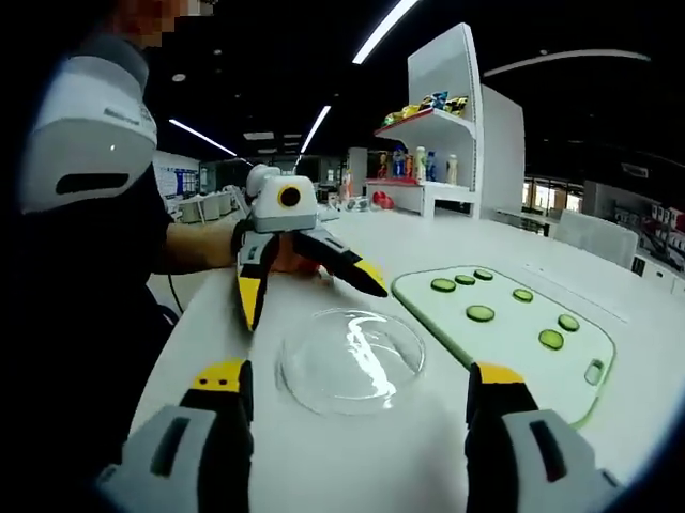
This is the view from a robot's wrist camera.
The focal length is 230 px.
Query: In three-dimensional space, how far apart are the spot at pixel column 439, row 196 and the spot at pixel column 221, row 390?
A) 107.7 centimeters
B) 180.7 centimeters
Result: A) 107.7 centimeters
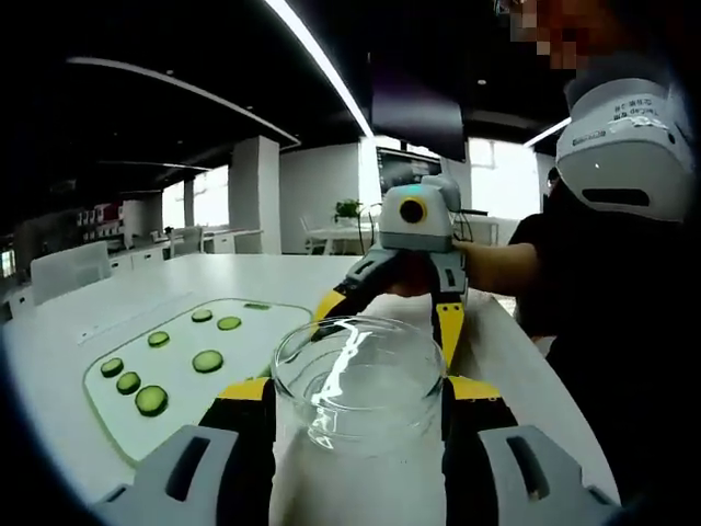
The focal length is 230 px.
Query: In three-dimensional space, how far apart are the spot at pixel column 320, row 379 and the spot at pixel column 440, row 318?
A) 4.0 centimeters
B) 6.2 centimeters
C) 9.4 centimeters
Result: C) 9.4 centimeters
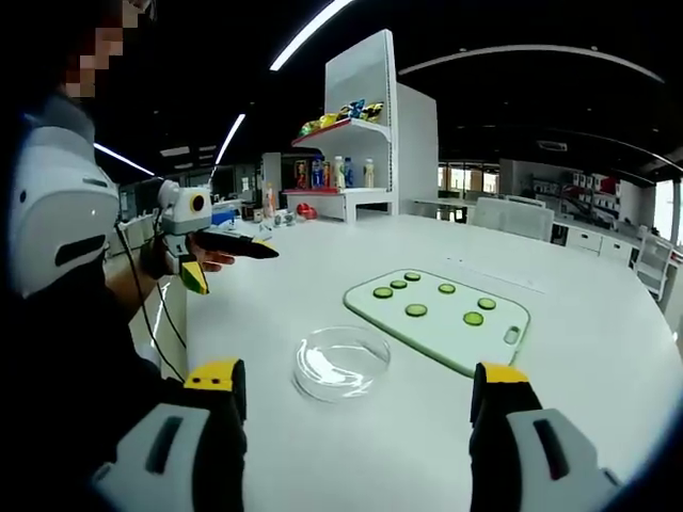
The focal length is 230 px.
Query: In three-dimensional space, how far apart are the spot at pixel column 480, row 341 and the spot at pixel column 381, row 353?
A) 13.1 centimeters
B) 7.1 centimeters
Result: A) 13.1 centimeters
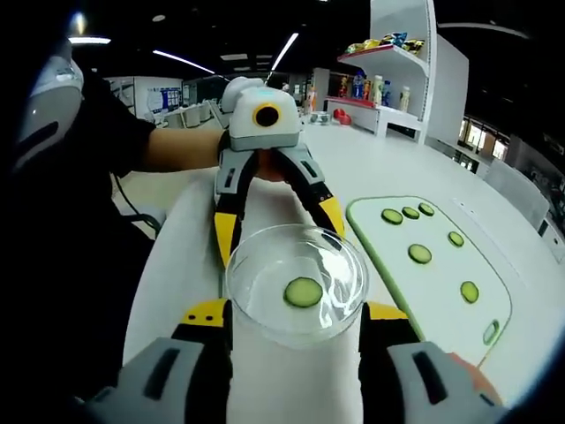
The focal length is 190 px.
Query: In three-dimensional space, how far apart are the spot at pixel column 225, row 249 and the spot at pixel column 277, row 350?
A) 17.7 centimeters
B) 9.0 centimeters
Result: B) 9.0 centimeters
